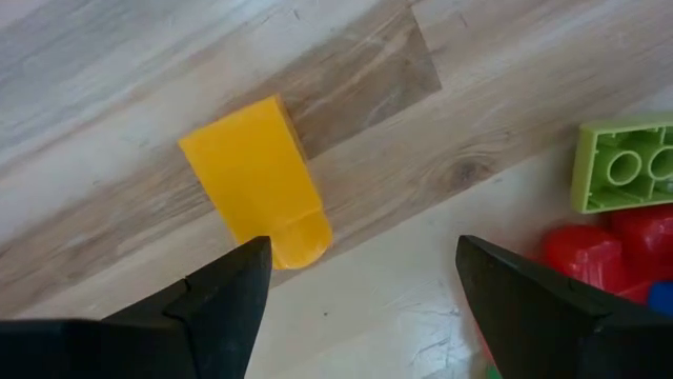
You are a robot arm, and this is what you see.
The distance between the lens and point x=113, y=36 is 11.5 centimetres.
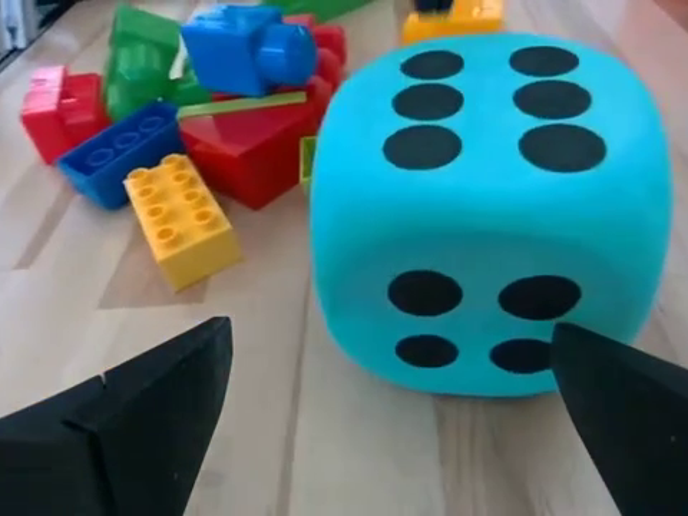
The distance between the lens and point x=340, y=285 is 11.0 centimetres.
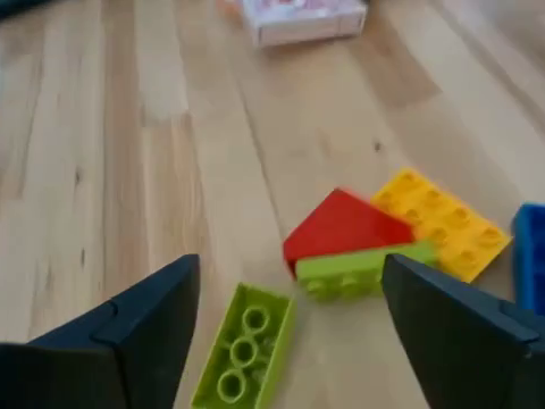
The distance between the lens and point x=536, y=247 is 17.2 centimetres.
